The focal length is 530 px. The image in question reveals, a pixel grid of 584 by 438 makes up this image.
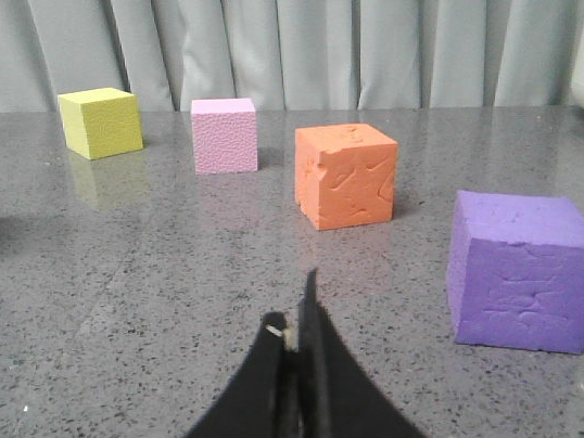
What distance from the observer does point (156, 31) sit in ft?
2.39

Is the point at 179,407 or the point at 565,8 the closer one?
the point at 179,407

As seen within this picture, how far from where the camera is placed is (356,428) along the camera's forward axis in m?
0.07

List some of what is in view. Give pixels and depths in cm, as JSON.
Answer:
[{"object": "purple cube", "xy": [523, 268], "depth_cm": 24.8}]

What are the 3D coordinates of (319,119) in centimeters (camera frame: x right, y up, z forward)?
(3.7, 13.2, 70.6)

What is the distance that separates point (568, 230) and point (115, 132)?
0.45 m

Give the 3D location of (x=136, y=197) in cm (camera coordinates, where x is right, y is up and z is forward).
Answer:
(-13.4, 1.8, 45.8)

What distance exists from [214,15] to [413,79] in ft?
0.93

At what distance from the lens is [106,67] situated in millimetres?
734

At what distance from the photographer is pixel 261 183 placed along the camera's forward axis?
19.05 inches

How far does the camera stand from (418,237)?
1.242 feet

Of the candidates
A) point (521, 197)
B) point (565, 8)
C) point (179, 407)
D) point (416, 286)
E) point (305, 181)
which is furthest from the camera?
point (565, 8)

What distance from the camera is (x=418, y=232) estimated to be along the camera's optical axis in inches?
15.26

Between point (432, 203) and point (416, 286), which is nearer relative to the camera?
point (416, 286)

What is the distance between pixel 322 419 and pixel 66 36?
758 mm

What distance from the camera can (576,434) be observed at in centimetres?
21.8

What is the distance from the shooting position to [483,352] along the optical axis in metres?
0.26

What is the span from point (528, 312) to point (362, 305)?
0.09 meters
